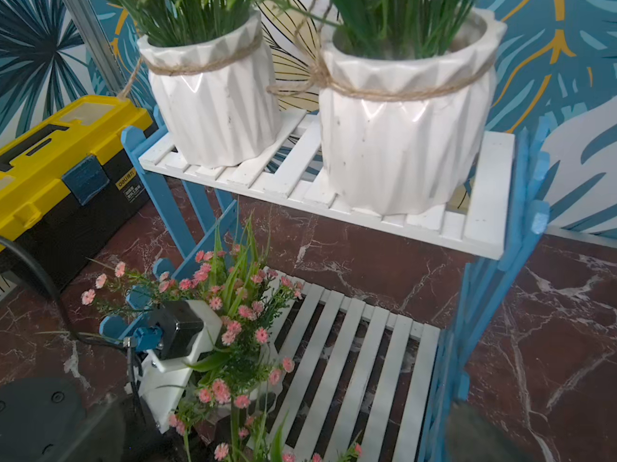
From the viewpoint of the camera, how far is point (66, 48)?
612 mm

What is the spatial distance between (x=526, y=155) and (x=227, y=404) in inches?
10.65

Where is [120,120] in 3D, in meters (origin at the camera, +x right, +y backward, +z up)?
(-0.348, -0.566, 0.190)

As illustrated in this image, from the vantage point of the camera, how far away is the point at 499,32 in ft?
0.496

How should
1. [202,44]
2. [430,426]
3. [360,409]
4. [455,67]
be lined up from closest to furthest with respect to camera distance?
[455,67], [202,44], [430,426], [360,409]

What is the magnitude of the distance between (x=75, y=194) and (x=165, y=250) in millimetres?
166

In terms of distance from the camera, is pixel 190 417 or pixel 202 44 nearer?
pixel 202 44

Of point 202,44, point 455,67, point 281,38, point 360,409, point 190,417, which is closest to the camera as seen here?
point 455,67

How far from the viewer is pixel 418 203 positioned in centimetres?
18.7

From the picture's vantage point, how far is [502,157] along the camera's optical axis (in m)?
0.220

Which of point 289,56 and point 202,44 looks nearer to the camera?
point 202,44

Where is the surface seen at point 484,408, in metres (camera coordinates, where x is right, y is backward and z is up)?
(0.196, -0.378, -0.186)

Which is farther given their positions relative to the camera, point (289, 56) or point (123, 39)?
point (123, 39)

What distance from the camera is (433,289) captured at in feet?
1.578

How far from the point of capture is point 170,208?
0.322 meters

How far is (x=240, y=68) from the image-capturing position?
20.5 centimetres

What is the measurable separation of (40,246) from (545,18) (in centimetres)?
74.8

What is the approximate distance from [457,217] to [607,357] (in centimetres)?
36.9

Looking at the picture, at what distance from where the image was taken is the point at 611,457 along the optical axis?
13.55 inches

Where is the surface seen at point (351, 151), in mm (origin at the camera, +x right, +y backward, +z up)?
(22, -173, 39)

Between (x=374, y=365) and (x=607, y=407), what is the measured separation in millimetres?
244

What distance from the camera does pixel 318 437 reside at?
1.151 feet

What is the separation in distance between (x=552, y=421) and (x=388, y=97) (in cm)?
39.9
